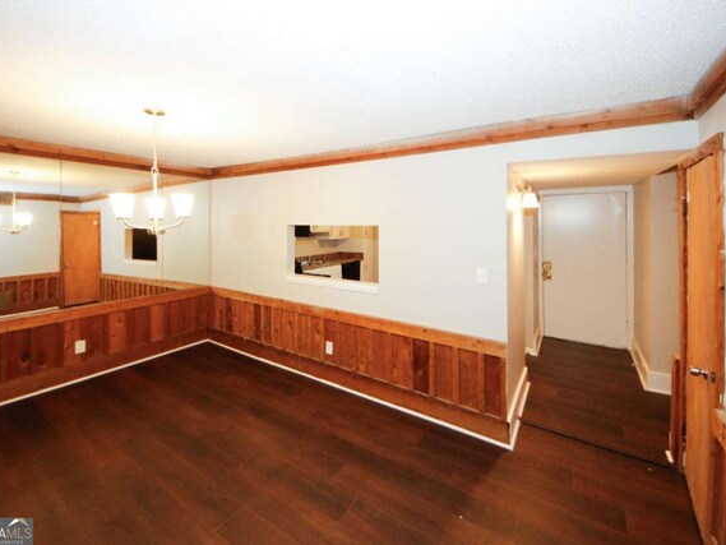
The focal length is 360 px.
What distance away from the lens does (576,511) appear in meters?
2.14

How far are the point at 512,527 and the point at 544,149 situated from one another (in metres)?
2.46

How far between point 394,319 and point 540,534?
6.05 feet

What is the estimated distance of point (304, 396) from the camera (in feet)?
11.7

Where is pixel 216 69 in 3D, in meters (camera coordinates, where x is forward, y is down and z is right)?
(1.82, -1.04, -0.75)

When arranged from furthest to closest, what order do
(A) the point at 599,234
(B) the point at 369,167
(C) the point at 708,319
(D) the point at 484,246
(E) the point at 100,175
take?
(A) the point at 599,234
(E) the point at 100,175
(B) the point at 369,167
(D) the point at 484,246
(C) the point at 708,319

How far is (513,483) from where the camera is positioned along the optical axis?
2378 millimetres

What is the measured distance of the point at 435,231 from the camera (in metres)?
3.07

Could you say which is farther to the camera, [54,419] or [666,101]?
[54,419]

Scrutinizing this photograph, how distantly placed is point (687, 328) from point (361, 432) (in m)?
2.37

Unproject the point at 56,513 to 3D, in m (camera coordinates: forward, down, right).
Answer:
(2.04, 1.39, -1.76)

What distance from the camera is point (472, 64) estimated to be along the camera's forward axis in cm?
177

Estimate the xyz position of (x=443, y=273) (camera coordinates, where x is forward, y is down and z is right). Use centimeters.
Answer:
(306, 1, 69)

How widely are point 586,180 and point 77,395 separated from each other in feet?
18.6

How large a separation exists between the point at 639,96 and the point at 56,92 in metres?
3.50

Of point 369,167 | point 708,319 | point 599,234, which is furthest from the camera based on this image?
point 599,234

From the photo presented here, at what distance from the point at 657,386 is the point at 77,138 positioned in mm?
6069

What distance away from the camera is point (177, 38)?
5.02ft

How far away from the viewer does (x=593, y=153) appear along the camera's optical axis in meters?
2.48

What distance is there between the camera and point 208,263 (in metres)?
5.07

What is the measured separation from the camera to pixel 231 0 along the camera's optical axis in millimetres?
1278

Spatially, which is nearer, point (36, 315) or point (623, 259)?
point (36, 315)

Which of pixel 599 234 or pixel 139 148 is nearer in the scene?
pixel 139 148
